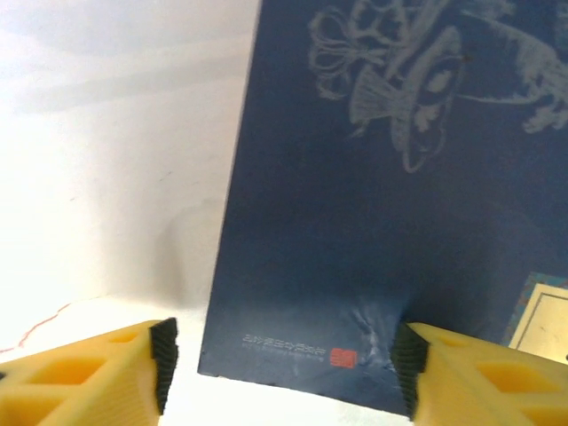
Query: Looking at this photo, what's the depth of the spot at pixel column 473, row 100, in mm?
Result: Around 78mm.
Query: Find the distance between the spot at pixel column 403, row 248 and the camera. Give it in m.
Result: It's about 0.087m away.
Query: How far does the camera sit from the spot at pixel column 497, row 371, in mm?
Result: Looks like 71mm.
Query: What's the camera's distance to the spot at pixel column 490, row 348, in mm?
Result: About 75mm from the camera.
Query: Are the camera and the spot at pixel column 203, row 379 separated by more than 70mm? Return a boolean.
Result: true
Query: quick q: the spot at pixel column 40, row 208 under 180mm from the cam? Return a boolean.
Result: true
